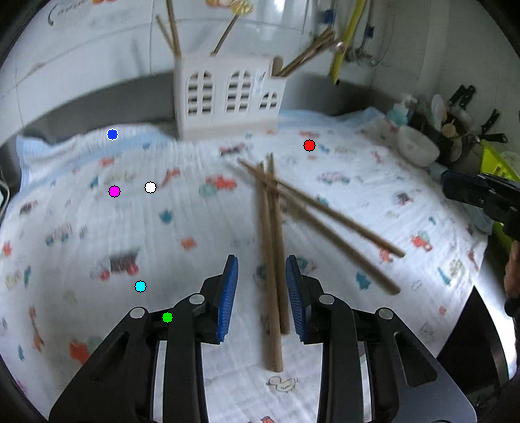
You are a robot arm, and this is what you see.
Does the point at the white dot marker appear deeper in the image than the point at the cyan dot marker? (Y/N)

Y.

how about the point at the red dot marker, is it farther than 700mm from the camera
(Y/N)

N.

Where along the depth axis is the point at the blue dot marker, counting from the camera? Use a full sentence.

Relative to the camera, the point at the blue dot marker sits at a depth of 265mm.

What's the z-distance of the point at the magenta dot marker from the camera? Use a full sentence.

The distance from the camera to the point at the magenta dot marker is 202mm.

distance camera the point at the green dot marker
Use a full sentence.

The depth of the point at the green dot marker is 69mm.

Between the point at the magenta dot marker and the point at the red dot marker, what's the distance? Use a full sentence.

As the crow flies, the point at the magenta dot marker to the point at the red dot marker is 313mm.

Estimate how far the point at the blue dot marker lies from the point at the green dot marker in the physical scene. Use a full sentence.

Measured in 3D, the distance from the point at the green dot marker to the point at the blue dot marker is 350mm.

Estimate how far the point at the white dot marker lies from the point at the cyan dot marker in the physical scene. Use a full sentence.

From the point at the cyan dot marker to the point at the white dot marker it is 126mm.

